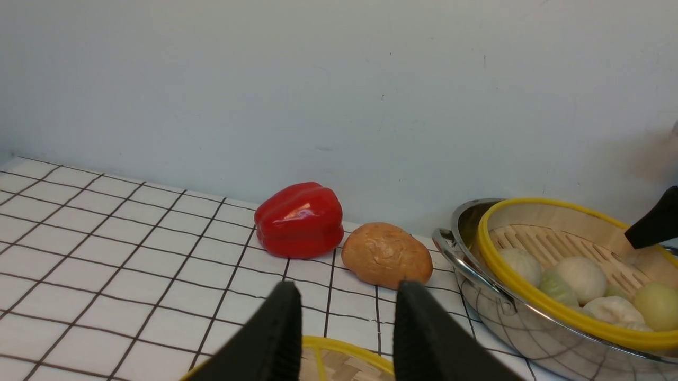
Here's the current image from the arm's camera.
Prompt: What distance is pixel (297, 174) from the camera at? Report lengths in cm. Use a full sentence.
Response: Pixel (297, 174) appears at a camera distance of 57.0 cm.

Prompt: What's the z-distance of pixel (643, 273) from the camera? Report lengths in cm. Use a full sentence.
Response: Pixel (643, 273) lies at roughly 52.4 cm from the camera.

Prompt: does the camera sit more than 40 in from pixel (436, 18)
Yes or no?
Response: no

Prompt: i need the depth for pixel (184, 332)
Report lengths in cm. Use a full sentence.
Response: The depth of pixel (184, 332) is 37.1 cm.

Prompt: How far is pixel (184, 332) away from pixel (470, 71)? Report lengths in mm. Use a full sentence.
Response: The distance separating pixel (184, 332) and pixel (470, 71) is roughly 382 mm.

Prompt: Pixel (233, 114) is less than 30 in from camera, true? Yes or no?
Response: yes

